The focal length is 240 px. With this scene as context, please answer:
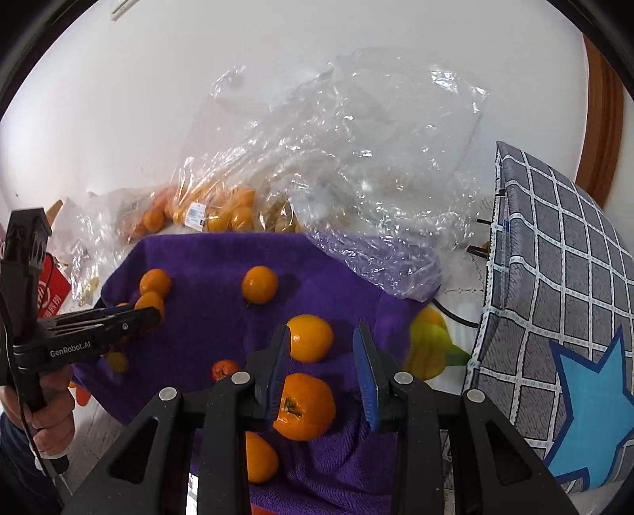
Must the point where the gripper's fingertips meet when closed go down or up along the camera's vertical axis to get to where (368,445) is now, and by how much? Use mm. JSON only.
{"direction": "down", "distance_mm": 60}

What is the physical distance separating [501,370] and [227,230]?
32.1 centimetres

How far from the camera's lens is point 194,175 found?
0.32m

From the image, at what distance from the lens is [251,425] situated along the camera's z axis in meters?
0.06

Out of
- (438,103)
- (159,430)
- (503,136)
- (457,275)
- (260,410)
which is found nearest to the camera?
(159,430)

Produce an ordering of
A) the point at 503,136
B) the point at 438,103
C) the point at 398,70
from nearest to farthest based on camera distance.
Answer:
1. the point at 438,103
2. the point at 398,70
3. the point at 503,136

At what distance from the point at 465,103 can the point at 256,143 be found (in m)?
0.26

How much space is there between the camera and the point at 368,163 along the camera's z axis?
0.20 meters

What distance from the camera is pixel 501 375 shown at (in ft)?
0.39

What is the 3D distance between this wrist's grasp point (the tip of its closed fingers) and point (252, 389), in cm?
6.2

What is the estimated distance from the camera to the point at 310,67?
0.807ft

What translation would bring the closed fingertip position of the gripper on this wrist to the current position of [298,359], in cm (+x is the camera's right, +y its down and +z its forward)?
(-1.7, 2.5, 2.9)

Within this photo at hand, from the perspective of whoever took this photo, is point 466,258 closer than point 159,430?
No

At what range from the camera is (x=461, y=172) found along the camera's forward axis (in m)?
0.15

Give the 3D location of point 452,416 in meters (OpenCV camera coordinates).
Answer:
(0.043, 0.048, 0.061)

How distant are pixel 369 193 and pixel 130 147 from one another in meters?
0.52

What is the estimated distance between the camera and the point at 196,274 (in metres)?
0.25

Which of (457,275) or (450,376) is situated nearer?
(450,376)

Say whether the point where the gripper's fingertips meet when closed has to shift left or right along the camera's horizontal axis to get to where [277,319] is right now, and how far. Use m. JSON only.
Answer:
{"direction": "left", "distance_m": 0.038}

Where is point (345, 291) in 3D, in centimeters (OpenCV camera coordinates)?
(1.9, 1.8, 19.5)

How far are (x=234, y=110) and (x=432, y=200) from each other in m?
0.27

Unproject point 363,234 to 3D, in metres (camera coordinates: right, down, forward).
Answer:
(0.034, -0.029, 0.199)

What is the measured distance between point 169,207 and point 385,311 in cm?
38.8

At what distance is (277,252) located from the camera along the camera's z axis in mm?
228

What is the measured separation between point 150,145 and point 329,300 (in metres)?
0.47

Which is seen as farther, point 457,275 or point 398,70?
point 398,70

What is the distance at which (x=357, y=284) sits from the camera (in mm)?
187
